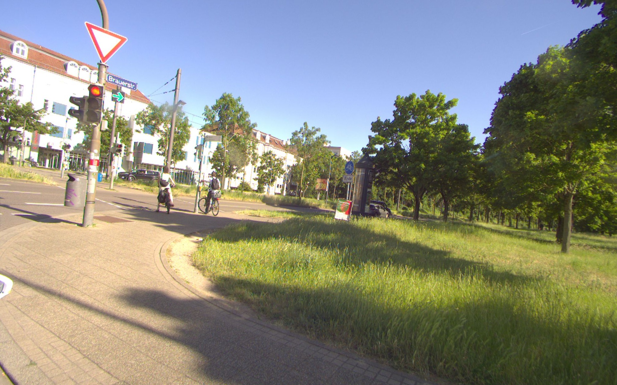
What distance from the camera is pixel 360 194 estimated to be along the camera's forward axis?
25.6 meters

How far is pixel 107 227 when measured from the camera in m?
7.73

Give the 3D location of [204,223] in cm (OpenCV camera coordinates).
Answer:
(-345, 72, 1041)

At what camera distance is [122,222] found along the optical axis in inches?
343

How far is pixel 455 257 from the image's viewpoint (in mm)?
9627

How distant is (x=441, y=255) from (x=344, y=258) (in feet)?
14.9

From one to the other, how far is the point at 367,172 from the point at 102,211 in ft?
62.5

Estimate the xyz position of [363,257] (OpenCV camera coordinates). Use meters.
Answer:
(1.16, 1.18, 6.88)

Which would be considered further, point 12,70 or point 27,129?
point 12,70

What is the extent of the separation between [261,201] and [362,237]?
19.9 metres

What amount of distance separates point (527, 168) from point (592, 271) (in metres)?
6.32

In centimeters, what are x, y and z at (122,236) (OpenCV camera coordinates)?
(-406, 74, 689)

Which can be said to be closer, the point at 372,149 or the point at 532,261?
the point at 532,261

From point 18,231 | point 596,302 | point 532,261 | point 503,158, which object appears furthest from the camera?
point 503,158

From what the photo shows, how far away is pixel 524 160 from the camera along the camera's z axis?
1404 centimetres

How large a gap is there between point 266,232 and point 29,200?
8521mm

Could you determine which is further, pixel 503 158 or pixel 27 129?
pixel 27 129

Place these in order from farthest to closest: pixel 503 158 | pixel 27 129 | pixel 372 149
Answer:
pixel 27 129 → pixel 372 149 → pixel 503 158

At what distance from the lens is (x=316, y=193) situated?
79731 mm

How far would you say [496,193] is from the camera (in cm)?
2321

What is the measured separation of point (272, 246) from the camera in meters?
6.63

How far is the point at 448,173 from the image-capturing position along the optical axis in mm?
22593

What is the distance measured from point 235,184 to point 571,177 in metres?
67.8
